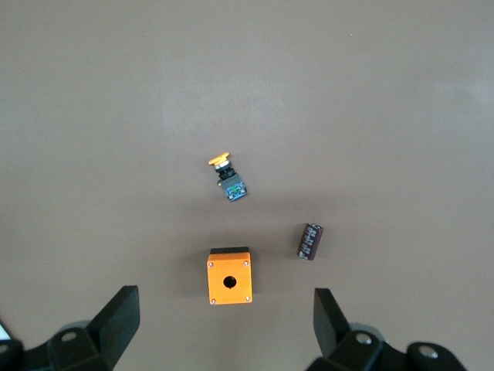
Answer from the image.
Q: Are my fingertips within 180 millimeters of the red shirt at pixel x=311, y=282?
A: I don't see any red shirt in this image.
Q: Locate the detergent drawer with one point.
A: I can't see the detergent drawer here.
